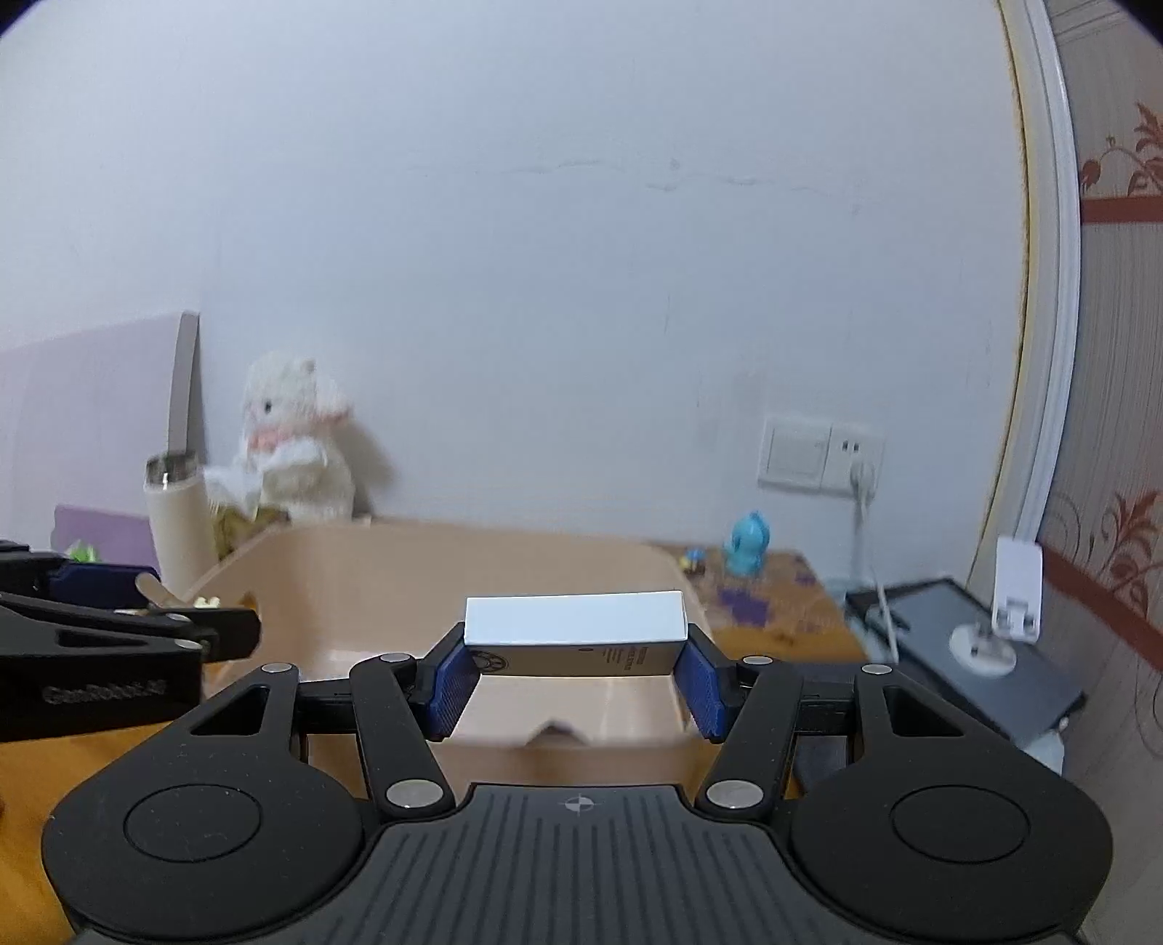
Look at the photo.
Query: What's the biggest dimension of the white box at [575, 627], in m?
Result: Approximately 0.053 m.
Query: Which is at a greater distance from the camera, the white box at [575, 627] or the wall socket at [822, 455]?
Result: the wall socket
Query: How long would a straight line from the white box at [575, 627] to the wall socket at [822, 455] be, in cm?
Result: roughly 61.3 cm
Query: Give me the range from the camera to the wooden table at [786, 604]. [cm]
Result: Roughly 55.6 cm from the viewpoint.
